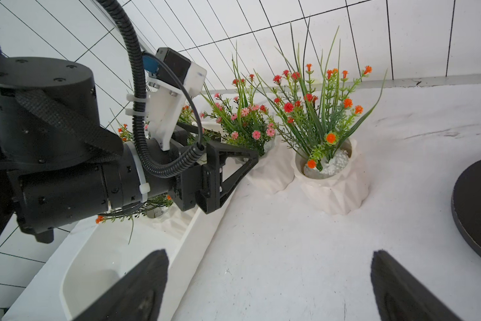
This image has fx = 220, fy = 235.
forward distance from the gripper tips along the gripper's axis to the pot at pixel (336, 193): 142 millimetres.
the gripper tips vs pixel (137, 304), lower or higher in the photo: Higher.
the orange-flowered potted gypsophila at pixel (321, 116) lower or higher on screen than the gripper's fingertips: Higher.
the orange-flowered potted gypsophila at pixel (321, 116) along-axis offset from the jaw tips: 163 millimetres.
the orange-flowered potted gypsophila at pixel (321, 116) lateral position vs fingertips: 57 millimetres right.
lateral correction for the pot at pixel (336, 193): Right.
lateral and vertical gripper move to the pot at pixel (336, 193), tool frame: 79 millimetres right; 83 millimetres down.
